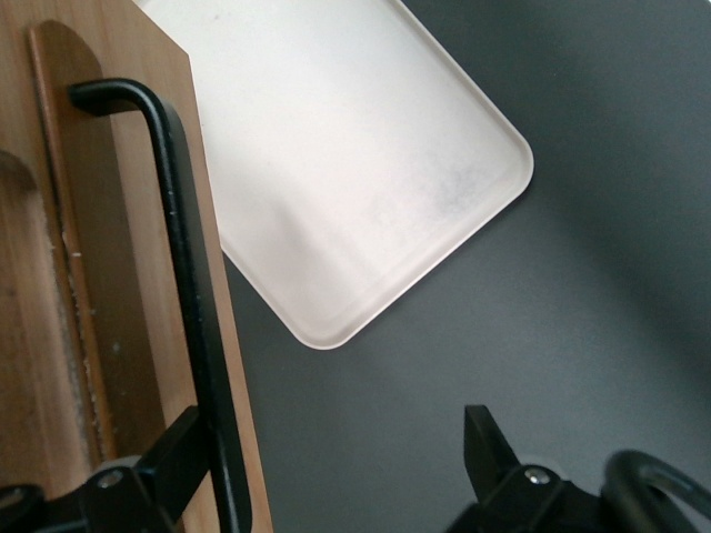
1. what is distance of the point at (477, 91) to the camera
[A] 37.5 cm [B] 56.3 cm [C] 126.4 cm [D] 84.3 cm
[A]
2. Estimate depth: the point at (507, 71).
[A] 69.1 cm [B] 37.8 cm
[B]
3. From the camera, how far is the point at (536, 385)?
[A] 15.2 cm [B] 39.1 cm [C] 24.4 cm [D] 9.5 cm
[B]
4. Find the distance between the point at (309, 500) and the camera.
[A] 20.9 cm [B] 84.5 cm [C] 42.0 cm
[C]
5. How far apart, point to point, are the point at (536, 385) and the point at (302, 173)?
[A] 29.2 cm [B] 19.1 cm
[A]
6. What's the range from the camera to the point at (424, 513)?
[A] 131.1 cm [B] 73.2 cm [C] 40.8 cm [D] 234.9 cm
[C]
